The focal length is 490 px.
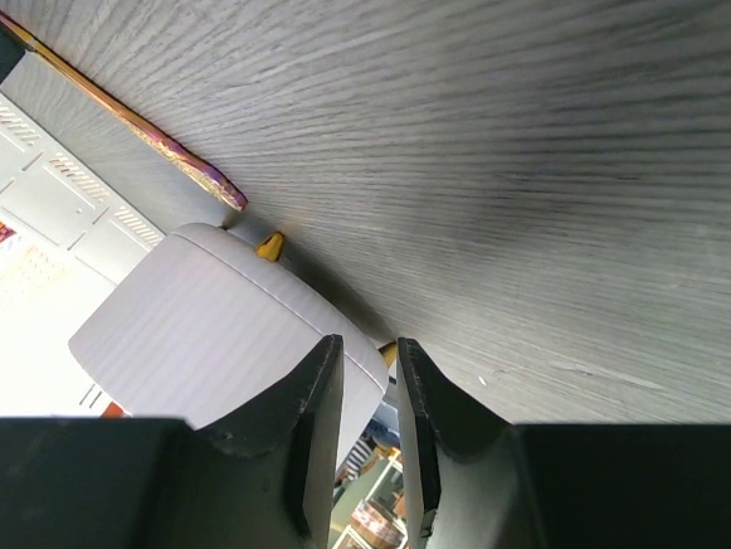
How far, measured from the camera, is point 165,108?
17.8cm

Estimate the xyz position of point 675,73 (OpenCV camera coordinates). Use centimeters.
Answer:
(3.4, -2.2, 5.3)

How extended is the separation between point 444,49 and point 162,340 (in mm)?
174

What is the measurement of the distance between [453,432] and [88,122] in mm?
310

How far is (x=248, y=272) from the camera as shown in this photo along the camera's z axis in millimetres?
215

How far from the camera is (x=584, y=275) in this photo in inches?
3.80

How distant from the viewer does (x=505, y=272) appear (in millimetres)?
117

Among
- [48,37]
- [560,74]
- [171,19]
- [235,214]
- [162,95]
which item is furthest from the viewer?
[235,214]

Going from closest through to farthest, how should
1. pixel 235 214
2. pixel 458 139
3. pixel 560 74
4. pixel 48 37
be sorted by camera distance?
1. pixel 560 74
2. pixel 458 139
3. pixel 48 37
4. pixel 235 214

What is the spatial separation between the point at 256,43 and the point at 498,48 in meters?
0.058

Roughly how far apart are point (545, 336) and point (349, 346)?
108mm

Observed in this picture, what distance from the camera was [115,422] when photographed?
0.035 m

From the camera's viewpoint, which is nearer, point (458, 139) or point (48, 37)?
point (458, 139)

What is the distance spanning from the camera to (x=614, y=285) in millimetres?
93

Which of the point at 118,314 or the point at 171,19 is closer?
the point at 171,19

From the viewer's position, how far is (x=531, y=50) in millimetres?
62

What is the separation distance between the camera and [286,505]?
0.201ft

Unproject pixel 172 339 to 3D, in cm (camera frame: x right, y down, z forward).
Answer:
(-7.9, 2.7, 20.4)

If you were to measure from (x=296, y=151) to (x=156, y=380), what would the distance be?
11.8cm

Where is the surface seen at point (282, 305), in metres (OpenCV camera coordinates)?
(-0.035, 0.013, 0.211)

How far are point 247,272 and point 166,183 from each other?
122 millimetres

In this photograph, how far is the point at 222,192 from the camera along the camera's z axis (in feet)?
0.704

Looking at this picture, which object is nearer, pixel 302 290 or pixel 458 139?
pixel 458 139
